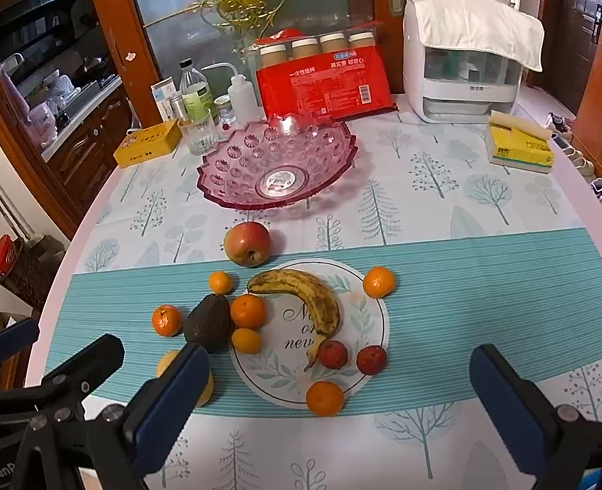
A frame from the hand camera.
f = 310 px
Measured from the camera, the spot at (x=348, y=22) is 0.644 metres away.
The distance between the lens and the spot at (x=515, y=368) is 0.287 metres.
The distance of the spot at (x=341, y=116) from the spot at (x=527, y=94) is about 2.852 metres.
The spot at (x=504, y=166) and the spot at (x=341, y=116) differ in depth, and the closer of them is the spot at (x=504, y=166).
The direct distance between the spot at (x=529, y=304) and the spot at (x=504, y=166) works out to 0.305 metres.
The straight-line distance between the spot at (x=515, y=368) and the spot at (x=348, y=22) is 0.821 metres.
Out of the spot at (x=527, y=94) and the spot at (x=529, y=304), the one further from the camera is the spot at (x=527, y=94).
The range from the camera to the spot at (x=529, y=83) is 2.275 metres.
